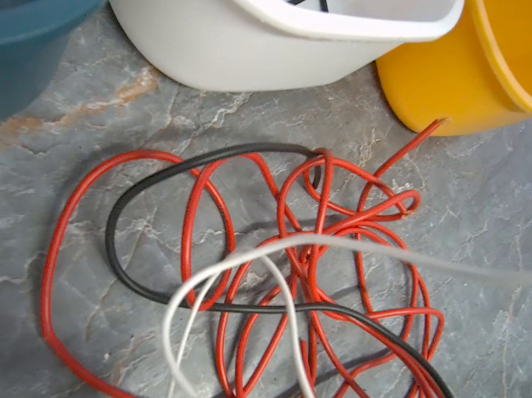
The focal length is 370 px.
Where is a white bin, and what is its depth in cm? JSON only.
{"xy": [215, 30], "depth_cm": 11.8}
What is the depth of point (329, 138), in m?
0.207
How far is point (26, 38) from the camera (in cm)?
7.0
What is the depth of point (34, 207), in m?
0.128
